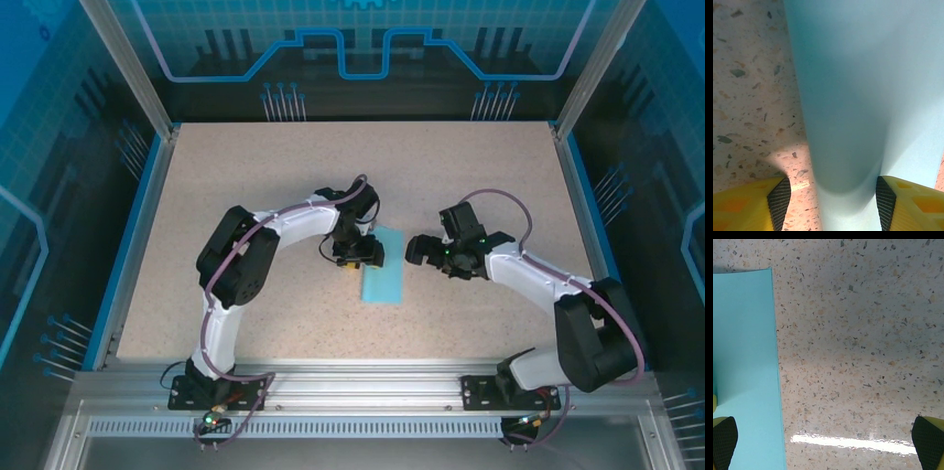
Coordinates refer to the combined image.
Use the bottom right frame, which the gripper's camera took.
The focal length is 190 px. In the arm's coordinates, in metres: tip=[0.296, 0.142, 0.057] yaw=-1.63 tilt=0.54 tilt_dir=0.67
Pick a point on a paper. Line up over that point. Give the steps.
Paper: pixel (734, 349)
Where the gripper would land: (848, 399)
Offset right in the picture ≈ -0.108 m
Offset up in the picture ≈ 0.037 m
Picture right, in the arm's axes = (cos(yaw), sin(yaw)) = (cos(-1.63), sin(-1.63)) = (-0.059, -0.998)
Picture up, in the arm's axes = (-sin(yaw), cos(yaw)) = (0.998, -0.059)
Move = offset right * picture right + offset up * picture up = -0.108 * (-0.059, -0.998) + 0.037 * (0.998, -0.059) = (0.043, 0.106) m
Goal = tip + move = (0.296, 0.142) + (0.043, 0.106) = (0.339, 0.248) m
Distance to move = sqrt(0.043^2 + 0.106^2) = 0.114 m
Lined up before moving (within 0.02 m)? 0.114 >= 0.02, so no
